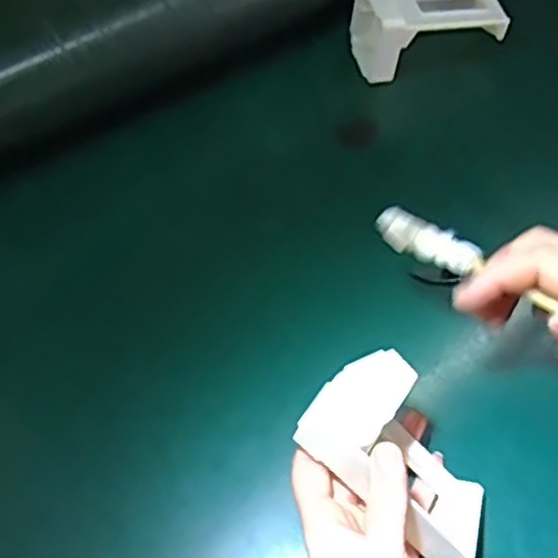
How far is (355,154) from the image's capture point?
22.42 inches

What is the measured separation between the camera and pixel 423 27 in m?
0.56

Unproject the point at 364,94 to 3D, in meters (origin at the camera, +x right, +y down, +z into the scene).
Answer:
(0.071, -0.138, 0.588)

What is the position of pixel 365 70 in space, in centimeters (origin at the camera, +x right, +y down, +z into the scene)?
(7.3, -15.8, 60.0)

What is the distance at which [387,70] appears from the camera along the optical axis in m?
0.58

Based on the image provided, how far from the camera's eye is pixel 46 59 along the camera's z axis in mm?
501

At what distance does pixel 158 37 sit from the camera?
0.52 meters

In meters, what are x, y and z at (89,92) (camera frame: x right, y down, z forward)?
(-0.119, -0.116, 0.518)

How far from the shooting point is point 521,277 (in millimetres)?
323

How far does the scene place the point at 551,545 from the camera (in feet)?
1.24

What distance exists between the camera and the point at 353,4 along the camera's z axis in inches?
23.15

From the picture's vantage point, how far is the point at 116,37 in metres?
0.51
